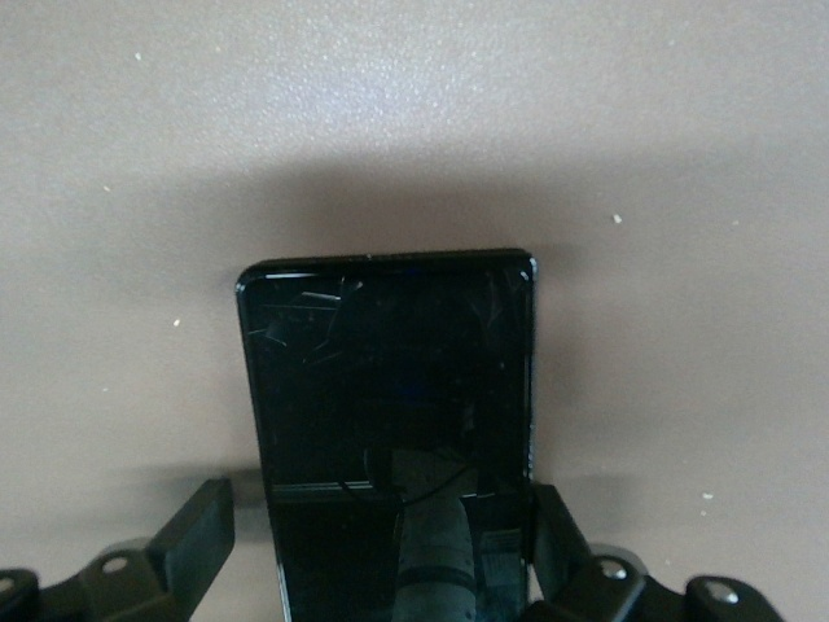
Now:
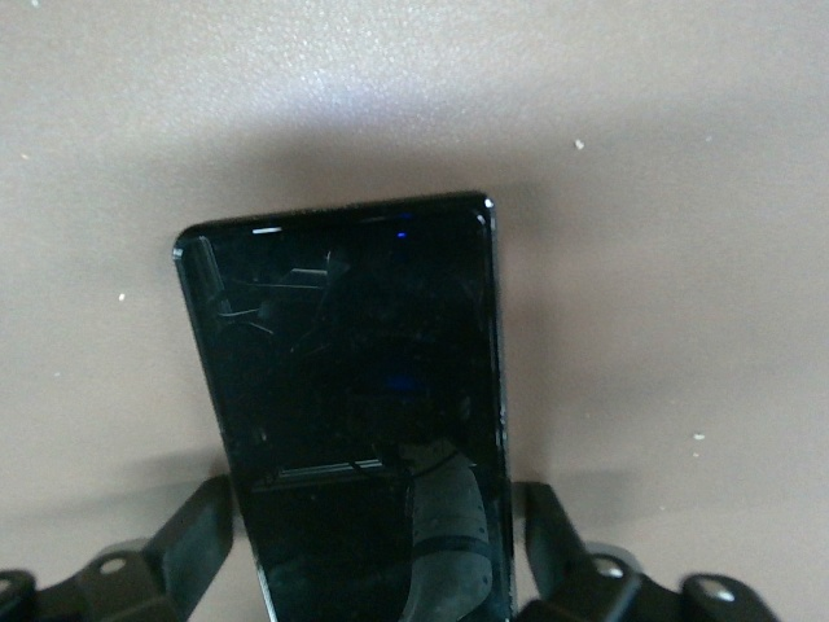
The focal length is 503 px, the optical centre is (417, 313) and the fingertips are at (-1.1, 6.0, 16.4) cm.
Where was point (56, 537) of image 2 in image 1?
[58, 538]
